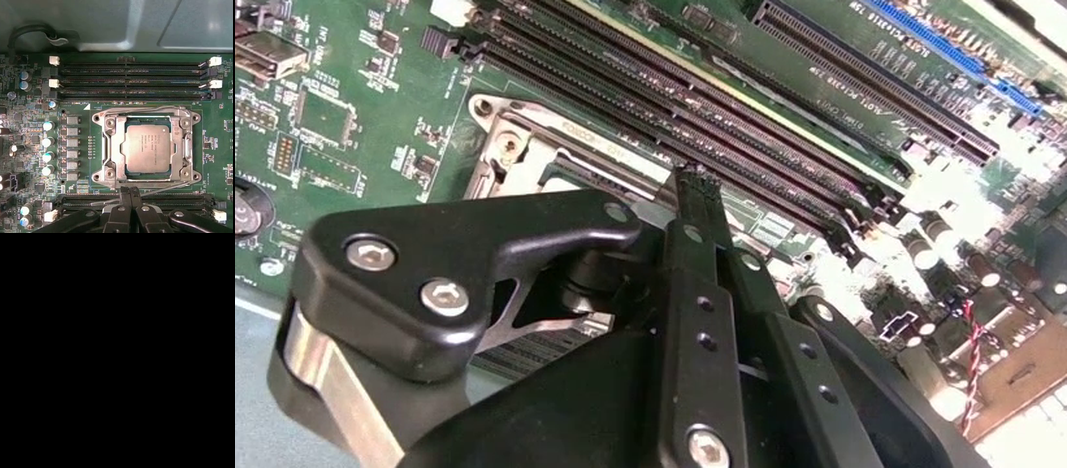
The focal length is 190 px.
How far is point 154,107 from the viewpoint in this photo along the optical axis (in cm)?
18.2

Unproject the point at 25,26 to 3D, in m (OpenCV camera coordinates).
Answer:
(-0.068, -0.068, 0.143)

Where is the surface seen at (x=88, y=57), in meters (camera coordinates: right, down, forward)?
(-0.027, -0.057, 0.185)

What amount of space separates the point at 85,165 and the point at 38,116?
0.07 meters

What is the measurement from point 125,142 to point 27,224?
0.12m

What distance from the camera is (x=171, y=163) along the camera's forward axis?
17.4 cm

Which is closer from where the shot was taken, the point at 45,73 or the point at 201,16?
the point at 201,16

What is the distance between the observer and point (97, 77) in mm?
183

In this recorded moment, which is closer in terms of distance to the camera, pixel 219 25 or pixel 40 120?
pixel 219 25

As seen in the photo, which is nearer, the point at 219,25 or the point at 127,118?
the point at 219,25

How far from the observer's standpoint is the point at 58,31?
0.510 feet

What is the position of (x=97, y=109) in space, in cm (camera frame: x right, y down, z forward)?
(-1.8, -0.6, 18.3)

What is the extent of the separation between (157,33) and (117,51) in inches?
1.89

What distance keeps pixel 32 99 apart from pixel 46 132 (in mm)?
35

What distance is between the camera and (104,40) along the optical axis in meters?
0.17

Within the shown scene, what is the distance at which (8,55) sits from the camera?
186mm

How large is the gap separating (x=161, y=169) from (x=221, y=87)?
0.10m

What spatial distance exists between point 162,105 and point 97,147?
0.241 feet

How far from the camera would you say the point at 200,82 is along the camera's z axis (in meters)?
0.18

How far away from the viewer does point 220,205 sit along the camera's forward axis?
0.525ft

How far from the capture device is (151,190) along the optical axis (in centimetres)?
17.8
